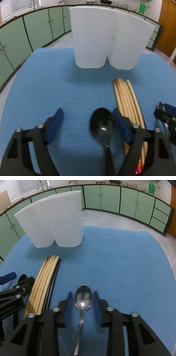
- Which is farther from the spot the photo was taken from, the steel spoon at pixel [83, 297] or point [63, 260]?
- point [63, 260]
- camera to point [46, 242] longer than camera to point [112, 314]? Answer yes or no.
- yes
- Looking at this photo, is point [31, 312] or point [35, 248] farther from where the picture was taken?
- point [35, 248]
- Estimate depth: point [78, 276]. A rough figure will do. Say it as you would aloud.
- fifteen centimetres
